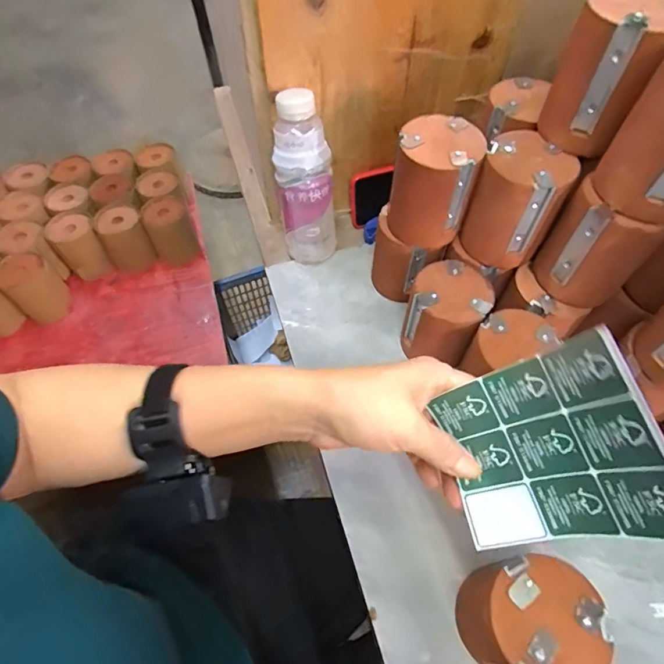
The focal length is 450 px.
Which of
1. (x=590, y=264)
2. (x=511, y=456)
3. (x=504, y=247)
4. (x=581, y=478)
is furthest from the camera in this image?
(x=504, y=247)

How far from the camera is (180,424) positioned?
0.965 ft

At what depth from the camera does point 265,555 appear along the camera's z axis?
1.765ft

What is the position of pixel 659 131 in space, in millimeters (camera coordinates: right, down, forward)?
(228, -140, 311)

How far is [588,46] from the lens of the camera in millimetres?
339

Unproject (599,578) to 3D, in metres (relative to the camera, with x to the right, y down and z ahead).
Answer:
(0.237, 0.219, 0.396)

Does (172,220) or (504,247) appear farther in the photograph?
(172,220)

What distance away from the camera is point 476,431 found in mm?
297

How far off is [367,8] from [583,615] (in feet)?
1.745

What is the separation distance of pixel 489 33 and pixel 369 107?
14.7cm

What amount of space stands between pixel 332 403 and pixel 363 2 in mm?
386

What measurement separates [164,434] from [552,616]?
0.931 ft

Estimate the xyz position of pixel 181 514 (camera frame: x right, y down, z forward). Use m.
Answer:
(-0.099, 0.120, 0.293)

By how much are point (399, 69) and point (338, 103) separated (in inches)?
2.93

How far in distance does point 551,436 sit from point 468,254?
24.7cm

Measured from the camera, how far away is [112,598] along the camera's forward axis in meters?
0.251

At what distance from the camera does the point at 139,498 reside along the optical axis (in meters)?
0.303

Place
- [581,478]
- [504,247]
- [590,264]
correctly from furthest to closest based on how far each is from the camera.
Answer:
[504,247]
[590,264]
[581,478]

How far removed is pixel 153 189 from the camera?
0.897 m

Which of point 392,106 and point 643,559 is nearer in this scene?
point 643,559

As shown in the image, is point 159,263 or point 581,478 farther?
point 159,263

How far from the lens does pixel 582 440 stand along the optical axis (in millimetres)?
242

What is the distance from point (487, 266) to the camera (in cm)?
45.9
